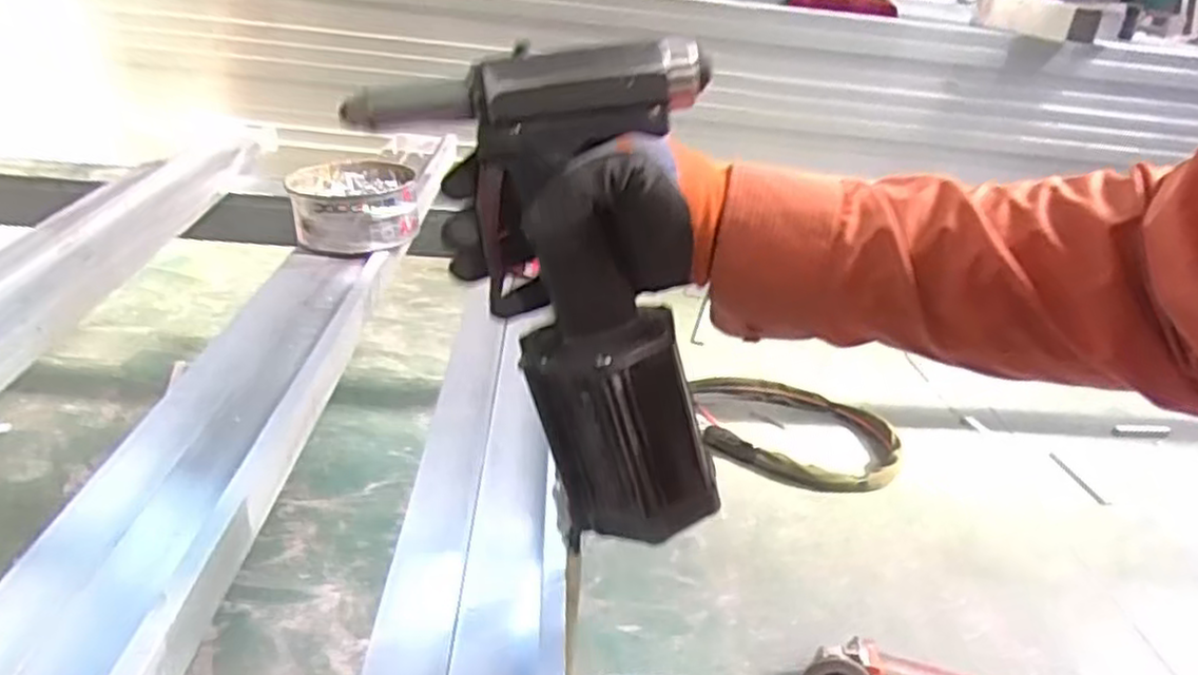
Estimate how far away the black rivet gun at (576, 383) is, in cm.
43.3
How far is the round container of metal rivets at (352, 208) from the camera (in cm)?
103.5
